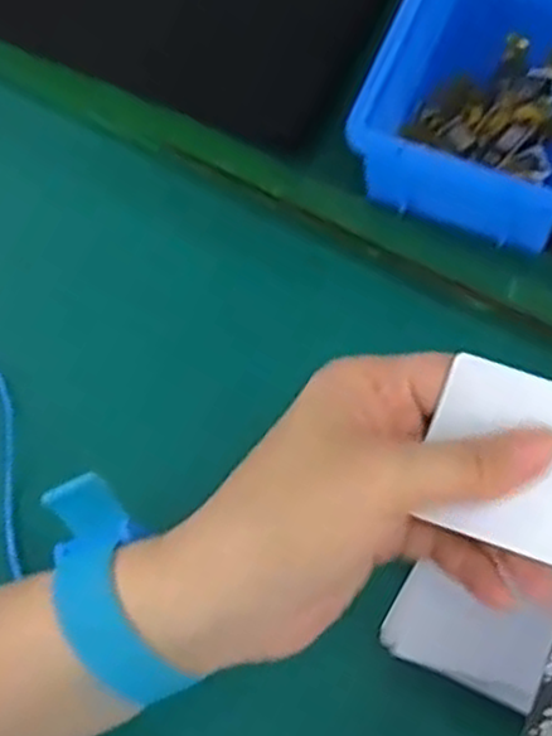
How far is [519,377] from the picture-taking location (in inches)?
11.51

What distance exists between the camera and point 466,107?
438 mm

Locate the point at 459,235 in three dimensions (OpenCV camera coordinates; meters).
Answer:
(0.086, -0.061, 0.432)

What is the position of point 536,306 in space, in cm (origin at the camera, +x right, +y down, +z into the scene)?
(11.7, -2.7, 41.0)

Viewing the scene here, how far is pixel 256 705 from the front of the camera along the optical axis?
0.441 metres

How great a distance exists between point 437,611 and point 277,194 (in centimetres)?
21.0

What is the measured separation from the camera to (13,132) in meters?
0.639

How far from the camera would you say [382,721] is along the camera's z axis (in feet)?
1.445

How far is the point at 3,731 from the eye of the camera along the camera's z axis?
0.284m

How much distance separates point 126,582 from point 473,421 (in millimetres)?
118

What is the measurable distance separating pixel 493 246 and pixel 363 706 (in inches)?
9.04

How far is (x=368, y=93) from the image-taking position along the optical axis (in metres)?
0.398

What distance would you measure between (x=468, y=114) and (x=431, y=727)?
29.5 cm

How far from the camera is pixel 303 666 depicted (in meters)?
0.443

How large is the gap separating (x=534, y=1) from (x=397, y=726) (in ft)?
1.164

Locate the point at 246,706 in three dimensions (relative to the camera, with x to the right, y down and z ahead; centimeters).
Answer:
(-1.4, 16.5, 44.1)

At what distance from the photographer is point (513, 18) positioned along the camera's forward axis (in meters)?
0.450
